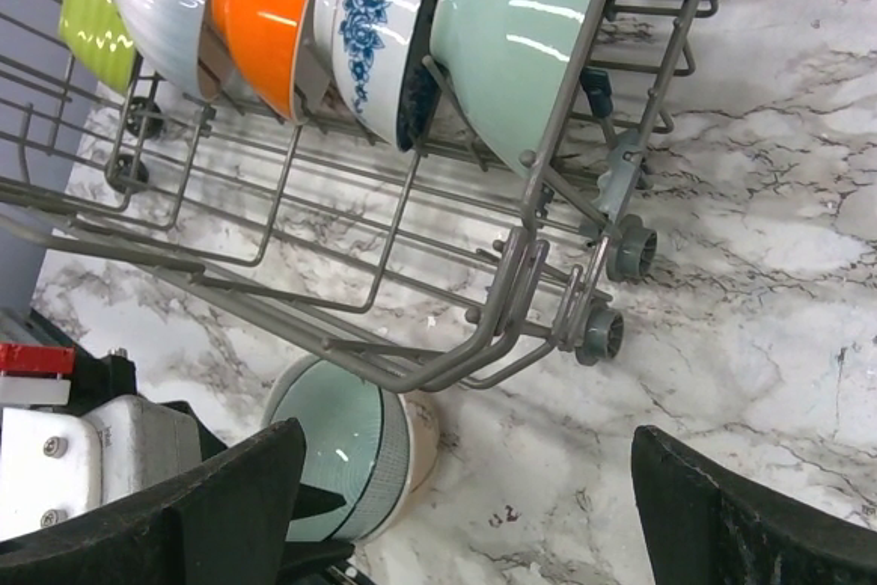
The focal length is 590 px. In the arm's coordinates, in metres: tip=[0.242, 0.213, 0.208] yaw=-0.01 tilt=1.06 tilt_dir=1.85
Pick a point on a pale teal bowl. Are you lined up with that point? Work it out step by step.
Pale teal bowl: pixel (504, 49)
Going straight down, the gripper lands at: (645, 436)
Gap right in the image ≈ -0.015 m
Gap up in the image ≈ 0.150 m
Image right, in the arm's axes = (cos(yaw), sin(yaw)) = (cos(-0.01), sin(-0.01)) = (1.000, -0.010)
Image up, in the arm's axes = (-sin(yaw), cos(yaw)) = (0.010, 1.000)
Move = gap right × image right + gap up × image up = -0.015 × (1.000, -0.010) + 0.150 × (0.010, 1.000) = (-0.013, 0.150) m
Goal = tip + move = (0.242, 0.213) + (-0.013, 0.150) = (0.229, 0.363) m
Length of the move = √((-0.013)² + 0.150²) = 0.151 m
Lined up (within 0.02 m)? 0.151 ≥ 0.02, so no
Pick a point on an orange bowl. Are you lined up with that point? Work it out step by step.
Orange bowl: pixel (265, 30)
Going straight down, the gripper lands at: (645, 436)
Gap right in the image ≈ -0.158 m
Gap up in the image ≈ 0.214 m
Image right, in the arm's axes = (cos(yaw), sin(yaw)) = (cos(-0.01), sin(-0.01)) = (1.000, -0.010)
Image up, in the arm's axes = (-sin(yaw), cos(yaw)) = (0.010, 1.000)
Move = gap right × image right + gap up × image up = -0.158 × (1.000, -0.010) + 0.214 × (0.010, 1.000) = (-0.156, 0.216) m
Goal = tip + move = (0.242, 0.213) + (-0.156, 0.216) = (0.086, 0.429) m
Length of the move = √((-0.156)² + 0.216²) = 0.266 m
Lined up (within 0.02 m)? 0.266 ≥ 0.02, so no
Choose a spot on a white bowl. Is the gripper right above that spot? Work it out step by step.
White bowl: pixel (172, 27)
Going straight down, the gripper lands at: (645, 436)
Gap right in the image ≈ -0.224 m
Gap up in the image ≈ 0.235 m
Image right, in the arm's axes = (cos(yaw), sin(yaw)) = (cos(-0.01), sin(-0.01)) = (1.000, -0.010)
Image up, in the arm's axes = (-sin(yaw), cos(yaw)) = (0.010, 1.000)
Move = gap right × image right + gap up × image up = -0.224 × (1.000, -0.010) + 0.235 × (0.010, 1.000) = (-0.222, 0.237) m
Goal = tip + move = (0.242, 0.213) + (-0.222, 0.237) = (0.020, 0.450) m
Length of the move = √((-0.222)² + 0.237²) = 0.325 m
Lined up (within 0.02 m)? 0.325 ≥ 0.02, so no
